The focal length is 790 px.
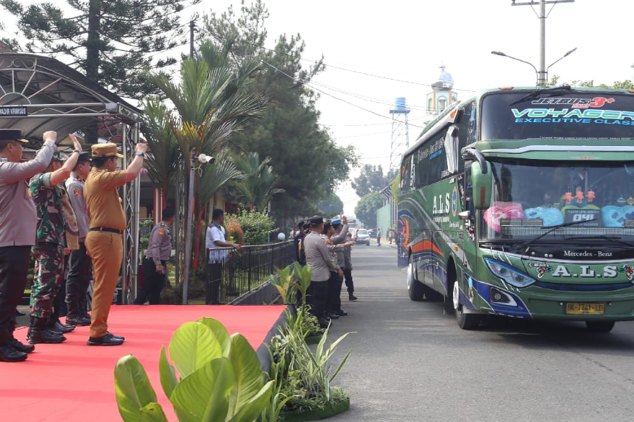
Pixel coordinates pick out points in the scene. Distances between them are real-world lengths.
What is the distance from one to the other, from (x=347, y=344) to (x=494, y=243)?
2307mm

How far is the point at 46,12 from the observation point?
24094 millimetres

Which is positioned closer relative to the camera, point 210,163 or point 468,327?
point 468,327

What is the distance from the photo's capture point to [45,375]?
19.0ft

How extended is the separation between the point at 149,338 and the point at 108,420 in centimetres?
320

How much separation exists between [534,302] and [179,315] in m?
4.36

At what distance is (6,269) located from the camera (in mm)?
6084

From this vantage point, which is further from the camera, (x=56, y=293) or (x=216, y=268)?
(x=216, y=268)

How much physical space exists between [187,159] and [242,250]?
7.01 ft

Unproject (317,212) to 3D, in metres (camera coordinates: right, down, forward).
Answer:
(0.00, 0.12, 46.86)

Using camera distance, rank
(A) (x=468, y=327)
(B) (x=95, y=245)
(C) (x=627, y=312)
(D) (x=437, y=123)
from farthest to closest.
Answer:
(D) (x=437, y=123)
(A) (x=468, y=327)
(C) (x=627, y=312)
(B) (x=95, y=245)

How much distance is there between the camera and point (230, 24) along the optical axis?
33620 millimetres

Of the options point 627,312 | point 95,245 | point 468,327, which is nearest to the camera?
point 95,245

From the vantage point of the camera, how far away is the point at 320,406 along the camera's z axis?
6405 millimetres

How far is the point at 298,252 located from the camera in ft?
47.5

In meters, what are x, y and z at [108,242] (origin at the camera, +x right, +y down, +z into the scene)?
(-1.87, 0.28, 7.14)

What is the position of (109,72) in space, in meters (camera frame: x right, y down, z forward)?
(-6.52, -4.37, 25.08)

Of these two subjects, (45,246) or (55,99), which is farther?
(55,99)

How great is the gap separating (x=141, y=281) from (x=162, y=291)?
586mm

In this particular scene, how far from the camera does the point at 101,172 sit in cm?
722

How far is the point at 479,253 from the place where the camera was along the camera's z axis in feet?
32.7

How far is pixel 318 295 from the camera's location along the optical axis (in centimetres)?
1165

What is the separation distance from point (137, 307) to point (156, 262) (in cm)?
97
